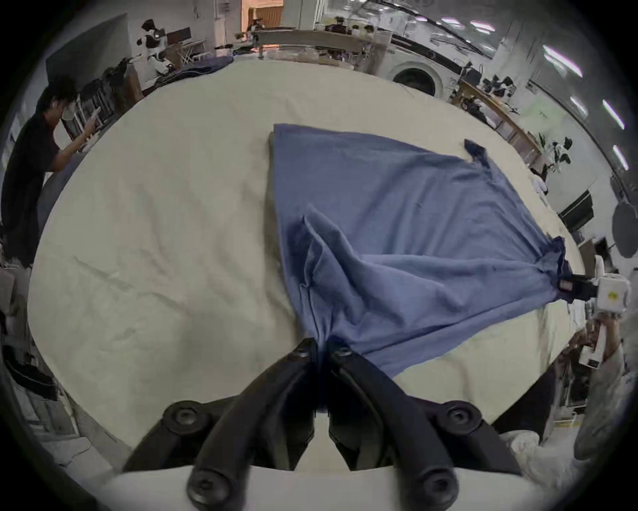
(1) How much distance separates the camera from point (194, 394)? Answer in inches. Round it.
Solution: 4 in.
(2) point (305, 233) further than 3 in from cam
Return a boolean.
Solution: true
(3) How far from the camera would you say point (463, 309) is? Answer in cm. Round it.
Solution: That's 18 cm.
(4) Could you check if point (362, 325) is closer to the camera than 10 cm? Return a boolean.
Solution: false
